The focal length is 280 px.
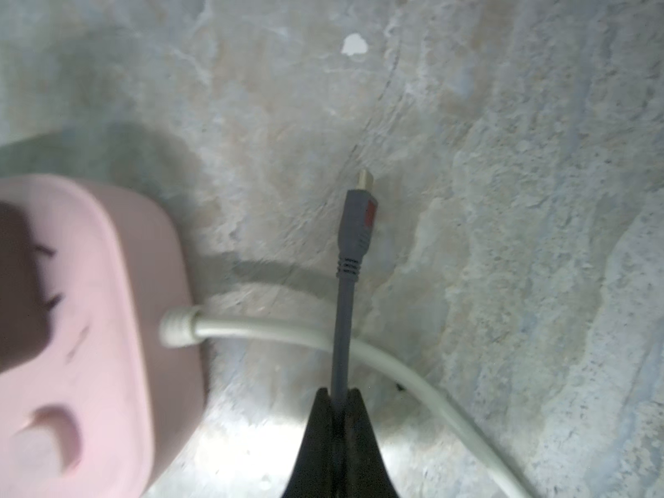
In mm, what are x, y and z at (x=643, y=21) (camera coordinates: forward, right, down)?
(91, 104, -71)

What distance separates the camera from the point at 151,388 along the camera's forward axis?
81mm

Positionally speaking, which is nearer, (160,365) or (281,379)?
(160,365)

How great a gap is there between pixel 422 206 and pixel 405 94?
38 mm

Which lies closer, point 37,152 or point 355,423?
point 355,423

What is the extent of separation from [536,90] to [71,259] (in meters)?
0.153

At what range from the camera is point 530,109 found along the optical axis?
0.313ft

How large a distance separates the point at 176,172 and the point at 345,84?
0.070 metres

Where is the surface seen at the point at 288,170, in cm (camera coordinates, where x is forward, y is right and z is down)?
(10.3, -1.6, -2.7)

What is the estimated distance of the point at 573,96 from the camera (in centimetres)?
9.4

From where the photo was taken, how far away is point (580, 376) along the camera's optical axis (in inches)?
3.84

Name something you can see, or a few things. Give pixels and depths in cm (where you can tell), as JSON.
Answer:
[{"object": "rounded pink plastic power strip", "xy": [110, 301], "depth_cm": 7.8}, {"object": "white cord", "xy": [274, 331]}, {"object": "thin grey cable", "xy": [341, 337]}]

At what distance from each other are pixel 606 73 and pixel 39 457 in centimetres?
20.9

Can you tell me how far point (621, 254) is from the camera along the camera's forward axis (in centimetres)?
9.5

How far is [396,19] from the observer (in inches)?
3.86

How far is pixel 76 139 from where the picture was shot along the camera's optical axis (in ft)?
0.359

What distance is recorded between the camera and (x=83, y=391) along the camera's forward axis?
0.262 ft

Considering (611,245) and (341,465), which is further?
(611,245)
